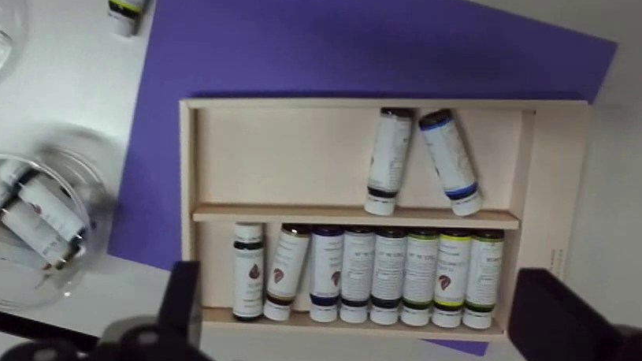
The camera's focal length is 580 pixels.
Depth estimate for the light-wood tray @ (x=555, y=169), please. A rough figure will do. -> The camera is 440 mm from the light-wood tray @ (x=555, y=169).
